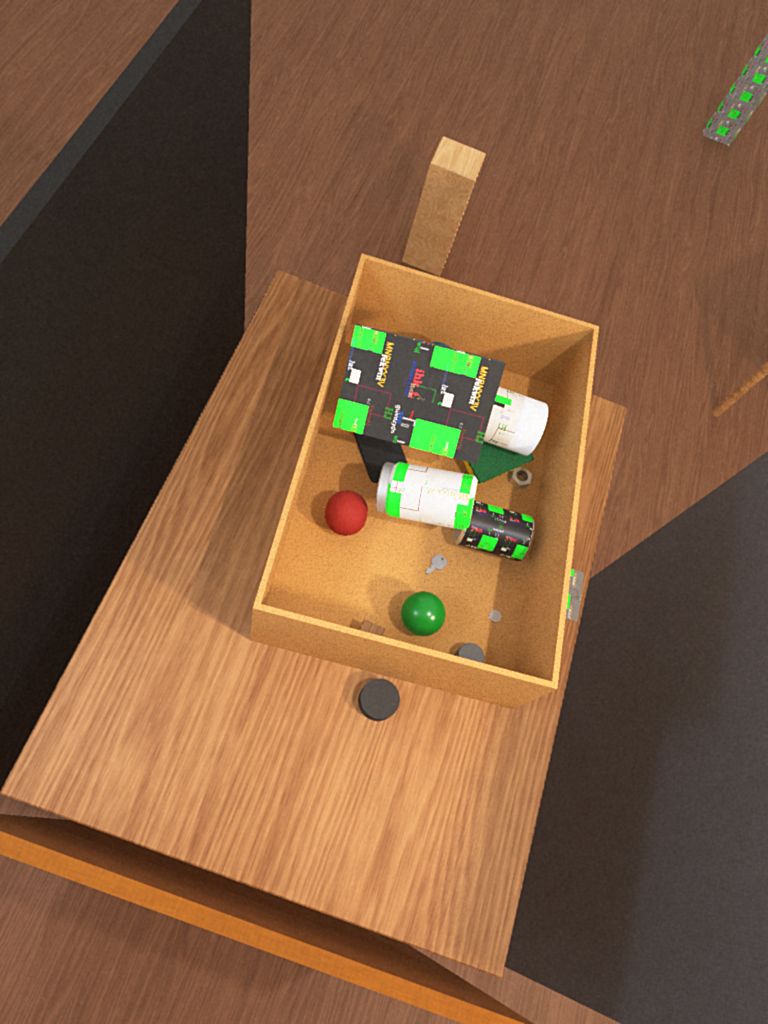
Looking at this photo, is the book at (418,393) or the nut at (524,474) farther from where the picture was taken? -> the nut
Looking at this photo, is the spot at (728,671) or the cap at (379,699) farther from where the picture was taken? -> the spot at (728,671)
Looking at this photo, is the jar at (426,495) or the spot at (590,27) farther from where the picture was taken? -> the spot at (590,27)
